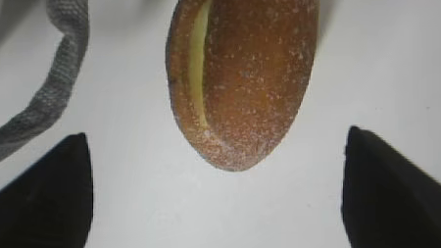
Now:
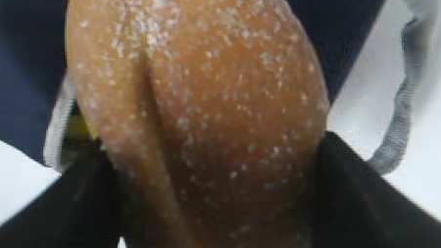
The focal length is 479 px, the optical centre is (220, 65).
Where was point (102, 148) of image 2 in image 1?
on the gripper
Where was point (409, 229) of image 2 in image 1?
on the gripper
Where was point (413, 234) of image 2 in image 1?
on the gripper
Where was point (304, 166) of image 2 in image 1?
moved
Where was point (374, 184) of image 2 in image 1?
on the gripper
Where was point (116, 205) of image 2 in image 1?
on the gripper
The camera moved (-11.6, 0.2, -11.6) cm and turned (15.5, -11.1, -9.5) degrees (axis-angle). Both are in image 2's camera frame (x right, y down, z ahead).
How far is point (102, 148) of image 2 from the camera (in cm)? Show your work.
Match in image 1: it moves with the camera, so can't triangulate
Estimated depth ~ 10.7 cm
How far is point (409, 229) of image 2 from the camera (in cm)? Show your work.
Match in image 1: it moves with the camera, so can't triangulate
Estimated depth ~ 7.7 cm
